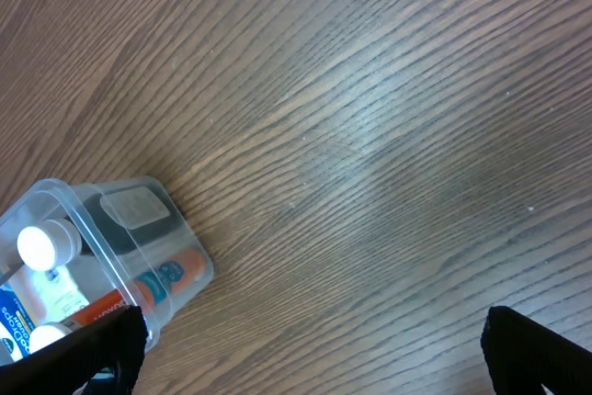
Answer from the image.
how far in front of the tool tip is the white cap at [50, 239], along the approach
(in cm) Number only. 11.1
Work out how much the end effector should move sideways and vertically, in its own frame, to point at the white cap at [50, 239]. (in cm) left: 15.7, down: 4.2
